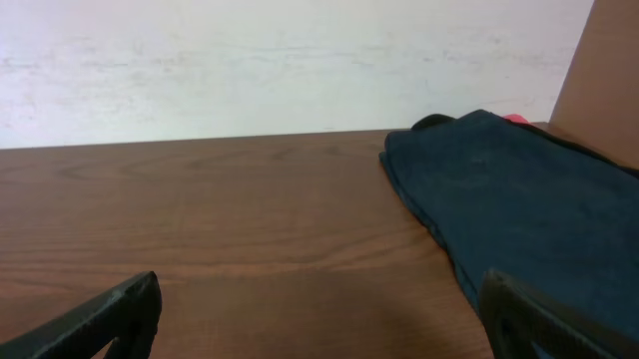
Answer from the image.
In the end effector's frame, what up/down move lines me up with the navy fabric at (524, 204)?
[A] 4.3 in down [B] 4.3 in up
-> A
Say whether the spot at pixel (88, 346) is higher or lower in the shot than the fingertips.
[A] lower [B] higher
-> A
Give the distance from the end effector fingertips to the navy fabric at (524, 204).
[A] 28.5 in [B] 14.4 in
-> B
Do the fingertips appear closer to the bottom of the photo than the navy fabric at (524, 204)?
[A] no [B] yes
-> B
